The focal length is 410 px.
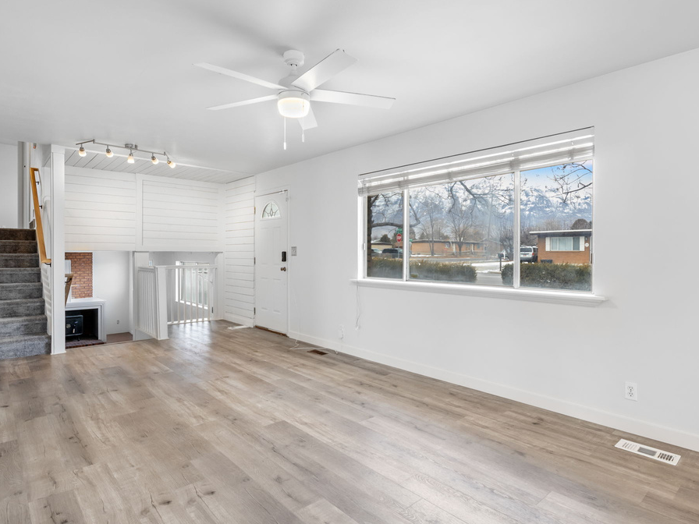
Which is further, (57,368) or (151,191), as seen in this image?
(151,191)

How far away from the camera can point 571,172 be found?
3300mm

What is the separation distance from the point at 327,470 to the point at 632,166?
291 centimetres

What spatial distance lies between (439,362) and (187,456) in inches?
98.2

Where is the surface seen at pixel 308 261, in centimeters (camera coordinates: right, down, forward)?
(-58, -1, 572)

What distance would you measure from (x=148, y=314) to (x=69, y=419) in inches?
133

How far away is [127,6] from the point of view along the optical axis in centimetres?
216

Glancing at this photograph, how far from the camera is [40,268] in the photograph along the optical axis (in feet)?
18.7

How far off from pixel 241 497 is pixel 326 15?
2616 mm

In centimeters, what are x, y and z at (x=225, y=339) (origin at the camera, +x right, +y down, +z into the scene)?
(-182, 113, 591)

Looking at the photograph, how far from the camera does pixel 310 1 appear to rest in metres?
2.12

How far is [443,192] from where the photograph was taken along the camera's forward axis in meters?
4.20

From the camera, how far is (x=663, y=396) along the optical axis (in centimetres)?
279

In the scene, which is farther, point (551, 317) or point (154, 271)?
point (154, 271)

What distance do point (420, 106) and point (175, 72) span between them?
2028 millimetres

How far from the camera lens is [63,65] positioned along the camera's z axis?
284 cm

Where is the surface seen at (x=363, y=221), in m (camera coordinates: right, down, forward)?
(0.17, -0.50, 4.98)

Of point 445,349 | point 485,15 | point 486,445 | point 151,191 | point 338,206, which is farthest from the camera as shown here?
point 151,191

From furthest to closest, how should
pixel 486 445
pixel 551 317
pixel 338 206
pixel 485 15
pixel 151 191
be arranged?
1. pixel 151 191
2. pixel 338 206
3. pixel 551 317
4. pixel 486 445
5. pixel 485 15

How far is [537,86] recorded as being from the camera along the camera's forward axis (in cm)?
324

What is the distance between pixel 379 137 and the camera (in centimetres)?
464

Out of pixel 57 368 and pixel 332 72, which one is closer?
pixel 332 72

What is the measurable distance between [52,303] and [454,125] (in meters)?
5.15
